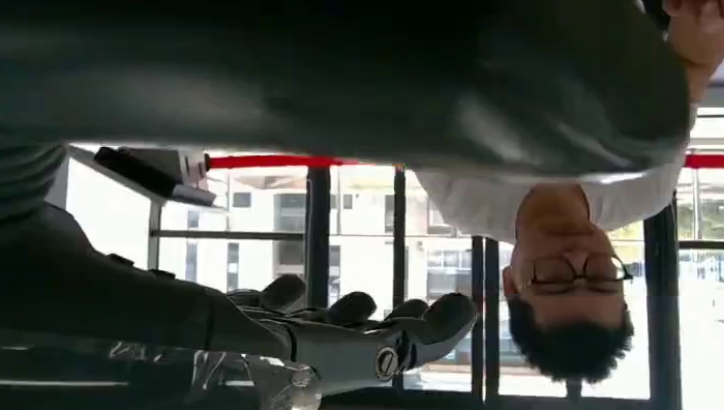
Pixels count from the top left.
what's the real distance the spot at pixel 705,220 to the spot at pixel 438,240
Give it in metres. Answer in JSON. Answer: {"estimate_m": 1.90}
i need the depth for the spot at pixel 644,294
Give it in metres. Answer in JSON. Answer: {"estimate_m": 3.27}
What's the depth of the spot at pixel 438,240 in this frame? Give it in metres. Answer in JSON. Answer: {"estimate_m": 3.45}
depth of the spot at pixel 671,343
Give it in metres. Answer in JSON. Answer: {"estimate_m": 3.20}
